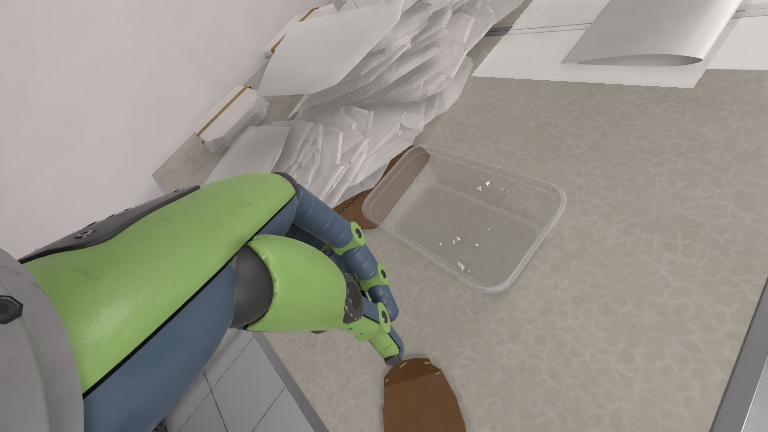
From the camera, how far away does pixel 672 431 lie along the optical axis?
0.583 ft

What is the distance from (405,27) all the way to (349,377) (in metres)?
0.482

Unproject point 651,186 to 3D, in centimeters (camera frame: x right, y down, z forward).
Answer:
(23.7, -2.6, 25.7)

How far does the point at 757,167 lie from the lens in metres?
0.230

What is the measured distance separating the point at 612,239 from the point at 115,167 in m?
1.213

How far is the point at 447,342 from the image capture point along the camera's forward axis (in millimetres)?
262

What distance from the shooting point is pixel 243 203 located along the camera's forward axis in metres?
0.086

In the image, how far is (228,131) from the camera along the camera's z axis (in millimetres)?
718

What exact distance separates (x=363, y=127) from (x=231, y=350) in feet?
4.363

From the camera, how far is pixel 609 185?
0.274 m

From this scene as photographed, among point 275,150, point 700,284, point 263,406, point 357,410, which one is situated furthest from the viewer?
point 263,406

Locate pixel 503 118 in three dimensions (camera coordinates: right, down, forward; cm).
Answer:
(15.6, -12.7, 37.9)

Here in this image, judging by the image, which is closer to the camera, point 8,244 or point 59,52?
point 59,52

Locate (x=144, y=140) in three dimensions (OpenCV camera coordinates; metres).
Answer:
(-0.753, -0.237, 0.913)

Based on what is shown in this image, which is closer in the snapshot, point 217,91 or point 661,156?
point 661,156

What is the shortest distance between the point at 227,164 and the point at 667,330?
62.9 cm

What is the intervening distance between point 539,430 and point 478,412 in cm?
4.2

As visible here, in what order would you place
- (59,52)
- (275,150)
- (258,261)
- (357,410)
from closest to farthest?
(258,261), (357,410), (275,150), (59,52)

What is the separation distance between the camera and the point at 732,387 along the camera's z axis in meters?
0.176

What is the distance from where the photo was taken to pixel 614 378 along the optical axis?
20.2cm

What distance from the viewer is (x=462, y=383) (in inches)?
9.45

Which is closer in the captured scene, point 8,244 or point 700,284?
point 700,284

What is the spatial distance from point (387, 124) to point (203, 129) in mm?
613
